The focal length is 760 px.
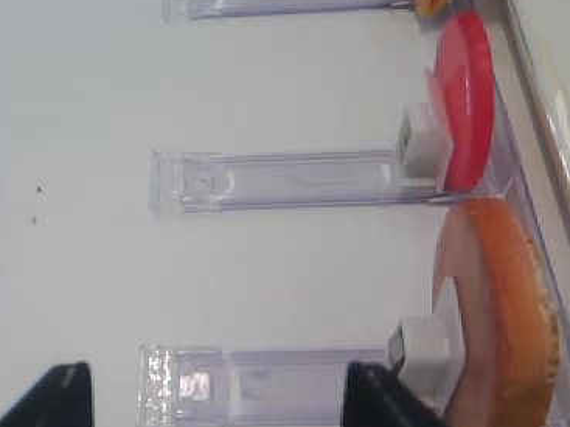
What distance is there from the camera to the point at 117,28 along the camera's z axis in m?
0.488

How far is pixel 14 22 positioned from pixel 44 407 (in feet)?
1.481

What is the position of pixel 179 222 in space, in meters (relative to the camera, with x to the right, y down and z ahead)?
(-0.055, 0.005, 0.395)

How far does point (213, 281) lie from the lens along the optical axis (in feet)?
1.222

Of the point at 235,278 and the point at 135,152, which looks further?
the point at 135,152

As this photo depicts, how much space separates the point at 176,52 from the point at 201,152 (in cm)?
8.7

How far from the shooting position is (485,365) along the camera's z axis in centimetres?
25.6

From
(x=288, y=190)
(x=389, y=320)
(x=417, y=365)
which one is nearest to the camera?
(x=417, y=365)

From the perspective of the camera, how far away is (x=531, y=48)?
0.436m

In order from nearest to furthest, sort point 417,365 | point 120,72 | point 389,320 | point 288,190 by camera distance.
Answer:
1. point 417,365
2. point 389,320
3. point 288,190
4. point 120,72

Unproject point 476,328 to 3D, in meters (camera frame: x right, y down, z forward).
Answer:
(0.064, 0.039, 0.264)

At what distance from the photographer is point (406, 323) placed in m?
0.290

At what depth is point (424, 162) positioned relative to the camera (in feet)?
1.223

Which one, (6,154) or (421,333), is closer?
(421,333)

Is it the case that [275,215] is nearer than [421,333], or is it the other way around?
[421,333]

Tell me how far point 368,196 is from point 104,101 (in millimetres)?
170

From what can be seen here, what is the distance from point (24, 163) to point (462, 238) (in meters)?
0.255

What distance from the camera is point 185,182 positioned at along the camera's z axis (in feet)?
1.346

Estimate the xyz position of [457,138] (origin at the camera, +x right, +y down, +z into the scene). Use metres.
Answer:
(0.078, -0.034, 0.359)

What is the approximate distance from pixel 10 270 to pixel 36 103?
0.392 feet

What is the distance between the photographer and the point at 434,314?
32.9 cm

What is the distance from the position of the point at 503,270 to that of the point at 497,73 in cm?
20.7

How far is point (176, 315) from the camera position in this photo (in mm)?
362
